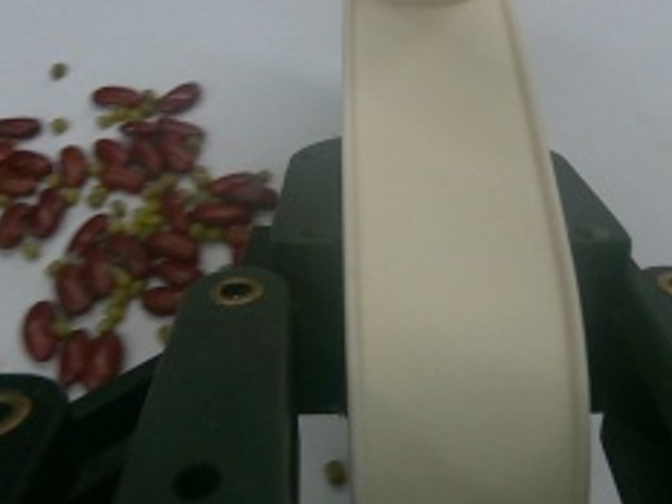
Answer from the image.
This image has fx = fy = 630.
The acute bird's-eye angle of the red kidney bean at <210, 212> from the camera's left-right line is 2°.
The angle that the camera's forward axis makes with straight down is 32°.
